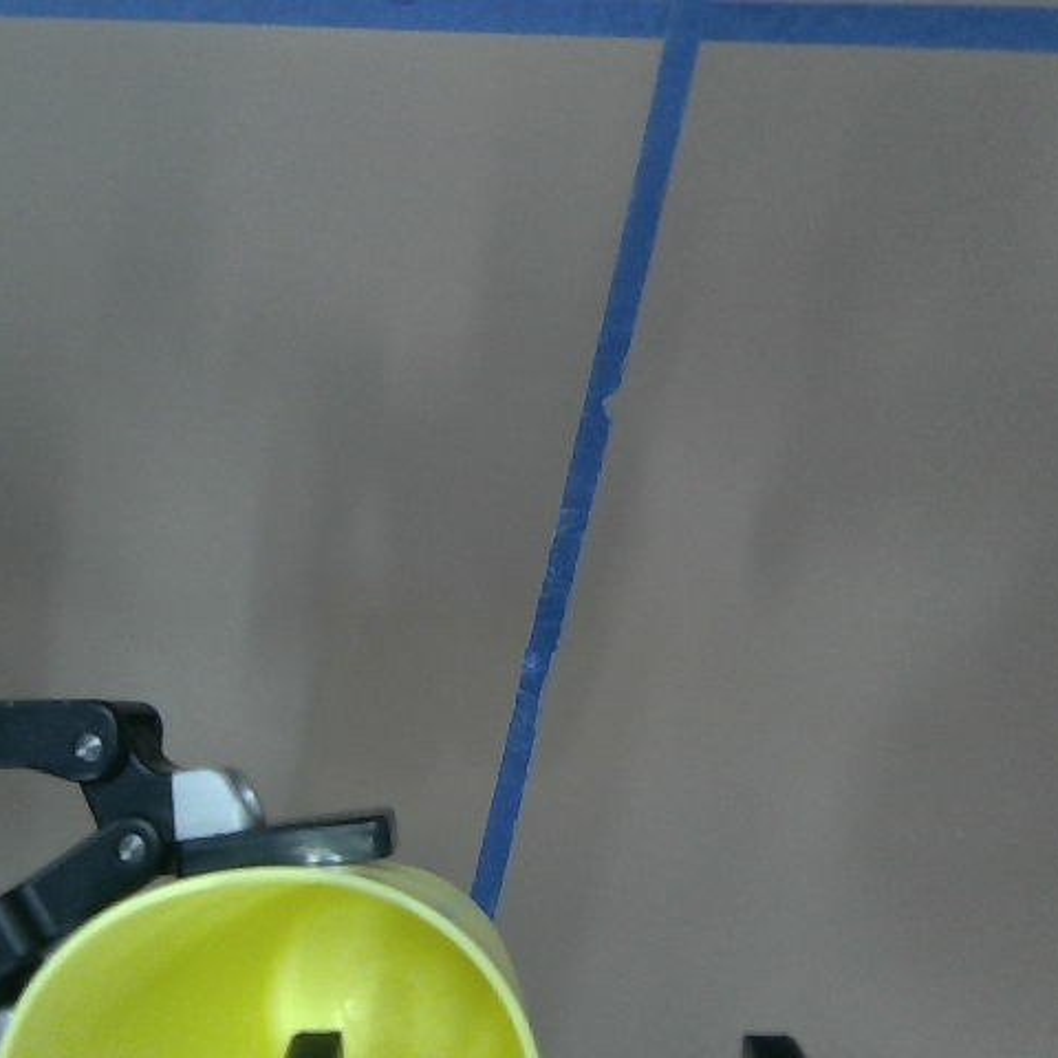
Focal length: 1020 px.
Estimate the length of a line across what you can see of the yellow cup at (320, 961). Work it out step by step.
Real span ~ 7.2 cm
Edges: (47, 961), (510, 961)
Span in pixels = 510 - 47 = 463 px
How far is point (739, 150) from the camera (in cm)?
26.8
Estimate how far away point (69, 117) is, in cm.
40.2
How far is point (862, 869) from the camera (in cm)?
26.5
